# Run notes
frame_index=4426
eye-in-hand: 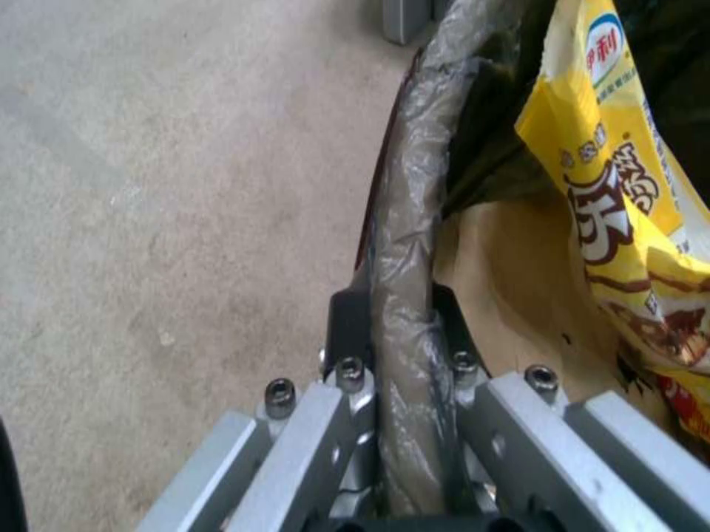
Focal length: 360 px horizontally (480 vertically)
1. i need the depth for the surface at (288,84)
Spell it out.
Sixty-five centimetres
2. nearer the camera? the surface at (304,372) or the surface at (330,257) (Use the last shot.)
The surface at (304,372)
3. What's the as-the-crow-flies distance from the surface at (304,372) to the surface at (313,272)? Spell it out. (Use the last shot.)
Eleven centimetres
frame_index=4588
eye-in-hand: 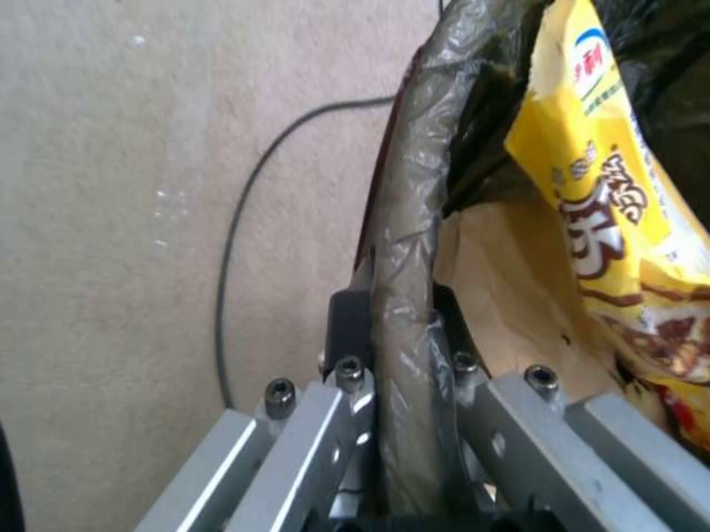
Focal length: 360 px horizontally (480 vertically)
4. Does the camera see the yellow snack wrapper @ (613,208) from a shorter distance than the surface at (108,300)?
Yes
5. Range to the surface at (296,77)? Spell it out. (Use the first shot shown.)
Sixty-six centimetres
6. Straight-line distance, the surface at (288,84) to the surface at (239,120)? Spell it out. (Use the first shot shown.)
Ten centimetres
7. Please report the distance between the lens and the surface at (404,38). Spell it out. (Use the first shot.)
Sixty-nine centimetres
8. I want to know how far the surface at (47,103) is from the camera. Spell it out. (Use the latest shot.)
Forty-four centimetres
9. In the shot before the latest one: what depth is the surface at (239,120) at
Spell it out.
Sixty-one centimetres
